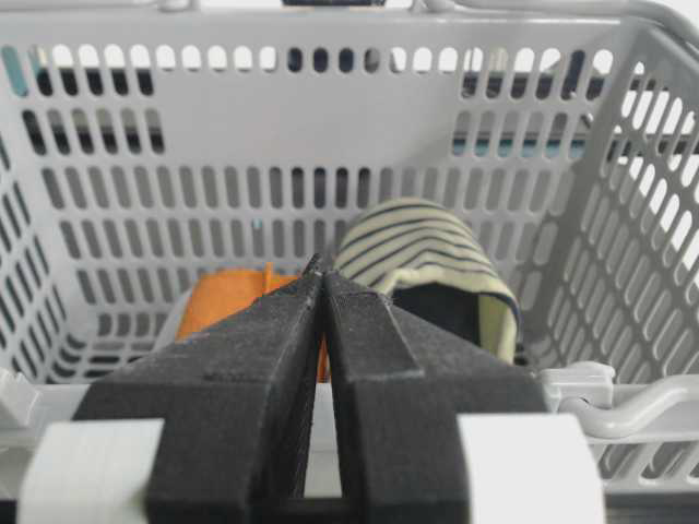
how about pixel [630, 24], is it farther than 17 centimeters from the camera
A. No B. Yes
B
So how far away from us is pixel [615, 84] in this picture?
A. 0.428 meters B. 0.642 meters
A
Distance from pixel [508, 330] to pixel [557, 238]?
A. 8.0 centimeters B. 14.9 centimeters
B
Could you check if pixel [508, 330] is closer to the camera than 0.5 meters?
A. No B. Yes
B
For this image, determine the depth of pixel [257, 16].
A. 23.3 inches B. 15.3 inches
B
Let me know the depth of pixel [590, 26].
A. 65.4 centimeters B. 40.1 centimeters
B
